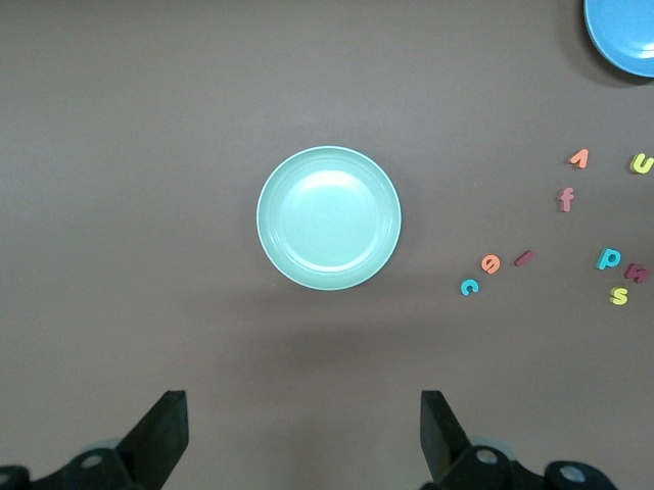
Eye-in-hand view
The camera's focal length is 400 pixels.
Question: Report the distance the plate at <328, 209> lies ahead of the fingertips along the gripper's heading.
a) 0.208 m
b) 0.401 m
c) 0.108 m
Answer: b

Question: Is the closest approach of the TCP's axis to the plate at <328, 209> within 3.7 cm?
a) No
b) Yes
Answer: a

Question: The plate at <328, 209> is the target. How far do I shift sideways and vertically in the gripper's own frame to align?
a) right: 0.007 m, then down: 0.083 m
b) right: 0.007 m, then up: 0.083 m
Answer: b

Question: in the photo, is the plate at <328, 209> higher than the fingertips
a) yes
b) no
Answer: a

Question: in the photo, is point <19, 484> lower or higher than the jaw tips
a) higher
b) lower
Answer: b

